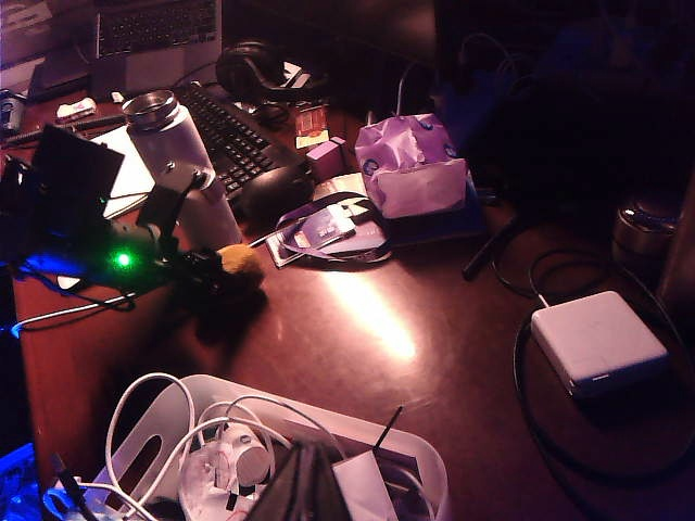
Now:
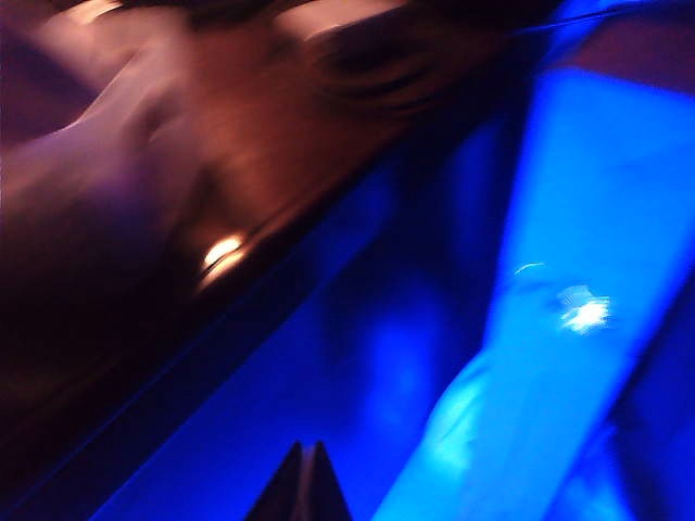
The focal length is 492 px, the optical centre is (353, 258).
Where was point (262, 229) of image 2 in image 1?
out of view
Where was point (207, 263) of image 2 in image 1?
out of view
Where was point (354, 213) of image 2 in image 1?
out of view
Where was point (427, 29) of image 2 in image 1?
out of view
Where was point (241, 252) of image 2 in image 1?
out of view
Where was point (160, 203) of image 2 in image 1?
out of view
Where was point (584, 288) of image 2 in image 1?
out of view
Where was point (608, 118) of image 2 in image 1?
out of view
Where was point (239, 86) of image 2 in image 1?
[487, 398]
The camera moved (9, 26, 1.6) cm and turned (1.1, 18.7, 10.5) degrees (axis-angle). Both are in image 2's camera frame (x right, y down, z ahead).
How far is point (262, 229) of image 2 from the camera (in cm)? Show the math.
In image 1: out of view, so can't triangulate
Depth ≈ 27.6 cm
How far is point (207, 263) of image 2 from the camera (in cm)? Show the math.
In image 1: out of view, so can't triangulate
Depth ≈ 25.8 cm
